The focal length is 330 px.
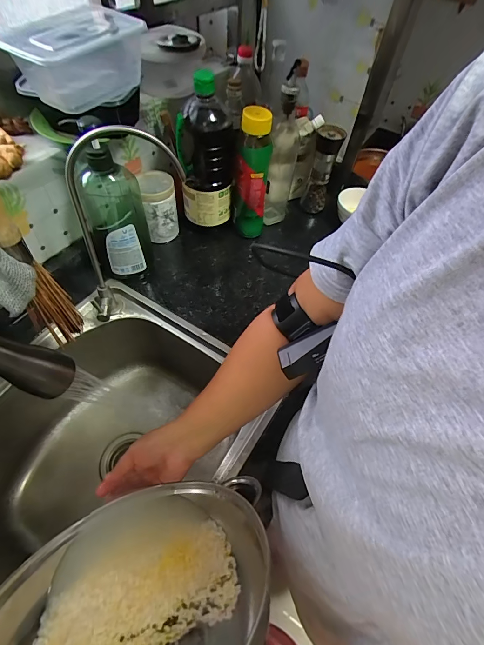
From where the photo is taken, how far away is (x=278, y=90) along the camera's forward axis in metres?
0.700

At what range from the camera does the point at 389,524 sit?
182 millimetres

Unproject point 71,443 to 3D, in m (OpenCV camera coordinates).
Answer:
(-0.325, 0.230, 0.625)

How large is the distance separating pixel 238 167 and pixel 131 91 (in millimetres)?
224

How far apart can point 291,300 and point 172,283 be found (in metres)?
0.352

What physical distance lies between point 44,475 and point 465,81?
2.410ft

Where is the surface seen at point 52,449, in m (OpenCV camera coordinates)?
(-0.349, 0.234, 0.605)

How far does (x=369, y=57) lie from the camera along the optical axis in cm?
69.7

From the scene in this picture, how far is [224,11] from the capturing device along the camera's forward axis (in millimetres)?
674

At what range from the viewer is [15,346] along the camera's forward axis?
0.993ft

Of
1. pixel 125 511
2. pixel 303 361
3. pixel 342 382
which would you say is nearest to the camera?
pixel 342 382

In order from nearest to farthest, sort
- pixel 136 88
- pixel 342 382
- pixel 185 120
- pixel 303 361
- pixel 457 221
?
pixel 457 221
pixel 342 382
pixel 303 361
pixel 136 88
pixel 185 120

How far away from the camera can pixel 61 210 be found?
0.577 metres

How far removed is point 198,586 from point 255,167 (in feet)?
2.143

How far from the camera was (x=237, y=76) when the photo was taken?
0.703m

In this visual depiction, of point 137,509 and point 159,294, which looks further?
point 159,294

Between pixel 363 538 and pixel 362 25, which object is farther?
pixel 362 25

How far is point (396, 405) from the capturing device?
190 millimetres

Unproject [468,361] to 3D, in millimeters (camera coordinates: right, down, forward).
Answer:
(113, 19, 163)

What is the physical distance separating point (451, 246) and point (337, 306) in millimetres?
131

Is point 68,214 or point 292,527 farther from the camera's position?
point 68,214

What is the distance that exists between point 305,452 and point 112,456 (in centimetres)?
49.4

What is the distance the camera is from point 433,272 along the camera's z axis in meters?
0.177
